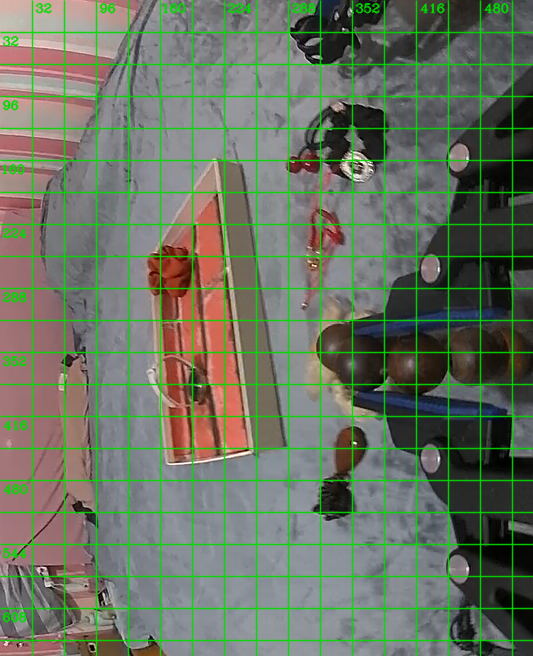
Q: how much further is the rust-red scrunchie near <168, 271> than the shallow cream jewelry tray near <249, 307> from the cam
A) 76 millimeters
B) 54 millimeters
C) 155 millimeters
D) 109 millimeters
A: C
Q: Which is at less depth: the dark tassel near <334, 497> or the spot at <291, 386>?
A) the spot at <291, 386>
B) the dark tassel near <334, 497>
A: B
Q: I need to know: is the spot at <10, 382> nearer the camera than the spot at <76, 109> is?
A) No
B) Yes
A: A
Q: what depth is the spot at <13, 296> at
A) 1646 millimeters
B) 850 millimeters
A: A
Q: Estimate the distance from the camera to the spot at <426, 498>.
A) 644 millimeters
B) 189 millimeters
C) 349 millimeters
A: B
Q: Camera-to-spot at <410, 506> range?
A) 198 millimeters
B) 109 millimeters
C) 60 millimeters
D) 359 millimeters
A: A
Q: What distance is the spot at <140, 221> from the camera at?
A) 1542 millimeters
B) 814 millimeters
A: B
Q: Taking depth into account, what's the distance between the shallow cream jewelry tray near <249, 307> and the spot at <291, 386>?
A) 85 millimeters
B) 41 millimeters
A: A
